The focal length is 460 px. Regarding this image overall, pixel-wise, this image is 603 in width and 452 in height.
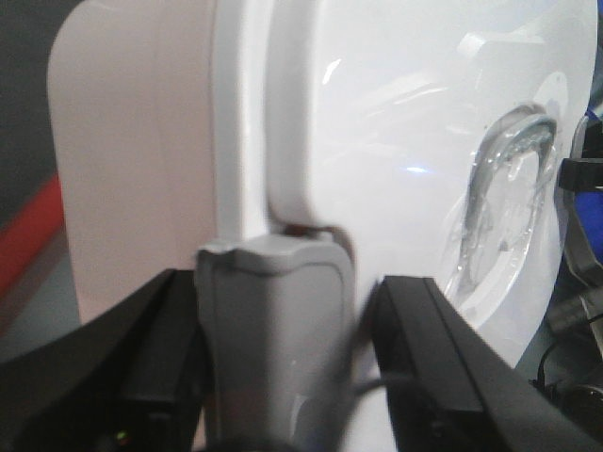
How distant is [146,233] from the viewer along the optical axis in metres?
0.113

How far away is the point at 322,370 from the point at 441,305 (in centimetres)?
2.9

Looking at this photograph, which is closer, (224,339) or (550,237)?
(224,339)

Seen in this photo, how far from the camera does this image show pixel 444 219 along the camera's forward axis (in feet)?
0.478

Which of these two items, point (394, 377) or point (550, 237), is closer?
point (394, 377)

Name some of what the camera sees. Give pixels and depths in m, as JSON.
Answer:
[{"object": "grey end latch", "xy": [274, 347], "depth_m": 0.088}]

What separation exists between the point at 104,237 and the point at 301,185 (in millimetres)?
64

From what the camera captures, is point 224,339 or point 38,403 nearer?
point 38,403

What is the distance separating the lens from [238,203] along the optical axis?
89 mm

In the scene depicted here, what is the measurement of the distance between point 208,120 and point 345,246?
0.040 m

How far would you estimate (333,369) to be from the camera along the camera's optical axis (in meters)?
0.103

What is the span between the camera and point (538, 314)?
336mm

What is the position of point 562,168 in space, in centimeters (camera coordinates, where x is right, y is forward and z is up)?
(16.4, 28.2, 2.3)

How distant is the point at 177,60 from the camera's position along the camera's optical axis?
0.297 feet

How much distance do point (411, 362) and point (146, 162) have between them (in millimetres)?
68

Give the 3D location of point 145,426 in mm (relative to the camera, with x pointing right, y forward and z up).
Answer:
(-23, 75, -35)

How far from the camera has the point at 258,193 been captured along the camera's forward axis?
3.55 inches

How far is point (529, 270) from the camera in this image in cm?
28.4
